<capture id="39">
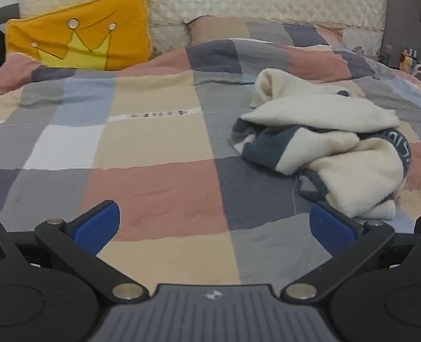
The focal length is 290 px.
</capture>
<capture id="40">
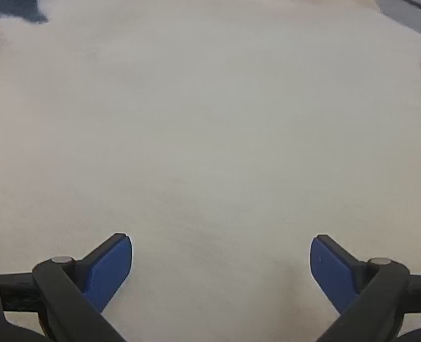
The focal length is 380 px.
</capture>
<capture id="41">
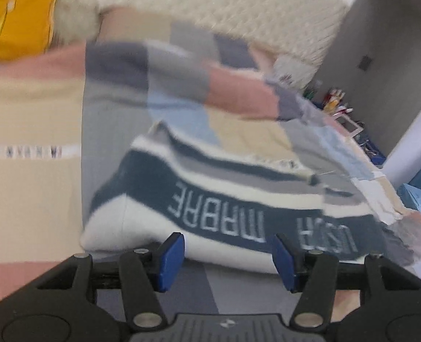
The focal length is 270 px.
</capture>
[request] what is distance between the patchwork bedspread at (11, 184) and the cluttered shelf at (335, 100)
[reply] My estimate is 149.2 cm.
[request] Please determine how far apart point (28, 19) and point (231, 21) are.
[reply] They're about 70.6 cm apart.
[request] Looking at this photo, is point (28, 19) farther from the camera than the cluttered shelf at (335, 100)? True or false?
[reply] False.
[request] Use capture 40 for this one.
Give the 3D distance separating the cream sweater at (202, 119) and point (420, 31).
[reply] Somewhere around 48.2 cm.
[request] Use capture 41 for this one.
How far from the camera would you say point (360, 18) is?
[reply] About 105.1 cm from the camera.
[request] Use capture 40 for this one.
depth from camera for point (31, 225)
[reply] About 16.8 cm.
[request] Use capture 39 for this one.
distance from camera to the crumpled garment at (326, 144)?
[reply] Estimated at 47.6 cm.
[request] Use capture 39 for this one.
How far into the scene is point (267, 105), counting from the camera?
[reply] It's about 57.7 cm away.
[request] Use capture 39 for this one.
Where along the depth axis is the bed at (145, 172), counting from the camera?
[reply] I'd estimate 51.9 cm.
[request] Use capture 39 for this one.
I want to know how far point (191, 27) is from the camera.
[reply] Close to 111.4 cm.
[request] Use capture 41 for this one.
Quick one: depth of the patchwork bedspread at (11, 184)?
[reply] About 38.2 cm.
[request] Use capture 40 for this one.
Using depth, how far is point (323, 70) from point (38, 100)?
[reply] That's roughly 23.1 cm.
